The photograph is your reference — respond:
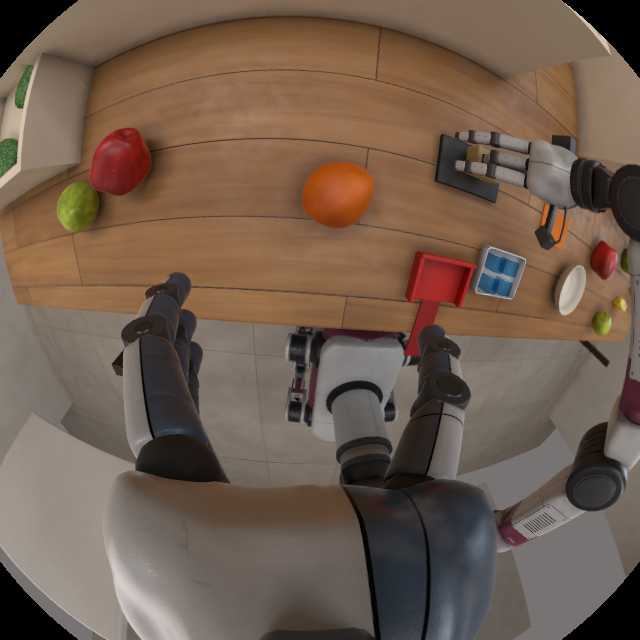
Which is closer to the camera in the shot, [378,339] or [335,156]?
[335,156]

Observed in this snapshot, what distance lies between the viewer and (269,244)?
0.380m

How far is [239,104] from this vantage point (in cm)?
25.5

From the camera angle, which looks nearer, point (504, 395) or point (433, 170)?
point (433, 170)

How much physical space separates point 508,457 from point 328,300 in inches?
189.64

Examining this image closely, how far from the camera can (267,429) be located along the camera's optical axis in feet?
5.791

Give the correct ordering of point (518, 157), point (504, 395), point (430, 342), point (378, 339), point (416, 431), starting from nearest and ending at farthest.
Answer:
point (416, 431) → point (430, 342) → point (518, 157) → point (378, 339) → point (504, 395)

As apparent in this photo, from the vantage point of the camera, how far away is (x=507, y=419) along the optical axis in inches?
81.20

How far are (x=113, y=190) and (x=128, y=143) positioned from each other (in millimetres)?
81

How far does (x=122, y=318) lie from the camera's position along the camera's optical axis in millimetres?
1203

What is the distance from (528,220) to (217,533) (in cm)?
62.1

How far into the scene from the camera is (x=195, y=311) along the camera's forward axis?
1.431ft

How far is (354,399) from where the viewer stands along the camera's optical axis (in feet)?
2.286

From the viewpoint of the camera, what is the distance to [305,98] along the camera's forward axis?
0.848 feet

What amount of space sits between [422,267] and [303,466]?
7.814 feet

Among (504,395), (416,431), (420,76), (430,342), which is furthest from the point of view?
(504,395)

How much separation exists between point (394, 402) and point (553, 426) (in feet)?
15.019

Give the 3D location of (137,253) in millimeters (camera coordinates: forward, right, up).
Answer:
(365, -355, 130)

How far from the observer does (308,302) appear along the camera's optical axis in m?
0.438

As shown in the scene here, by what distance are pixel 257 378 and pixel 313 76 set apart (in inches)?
58.78

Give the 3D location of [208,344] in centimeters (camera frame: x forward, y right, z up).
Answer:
(132.4, -66.1, -14.5)

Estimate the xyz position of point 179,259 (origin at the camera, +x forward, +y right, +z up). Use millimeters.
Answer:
(381, -256, 110)
